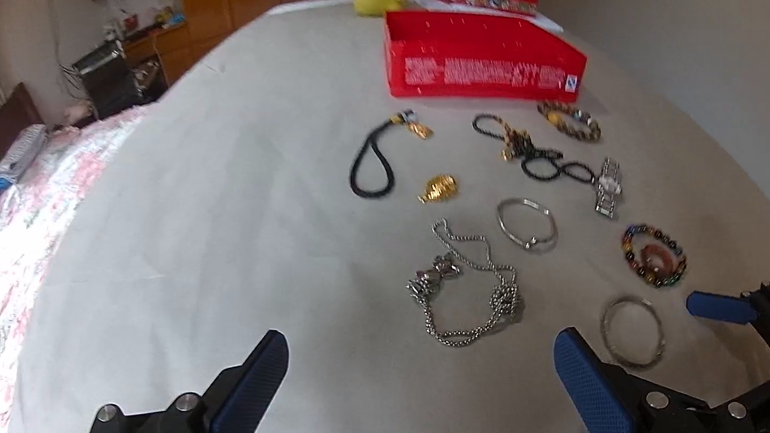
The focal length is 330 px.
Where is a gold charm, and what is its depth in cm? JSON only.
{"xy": [440, 187], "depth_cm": 24.2}
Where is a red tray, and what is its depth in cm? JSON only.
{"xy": [467, 55], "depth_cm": 32.0}
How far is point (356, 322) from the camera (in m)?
0.172
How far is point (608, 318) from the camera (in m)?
0.176
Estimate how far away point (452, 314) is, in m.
0.178
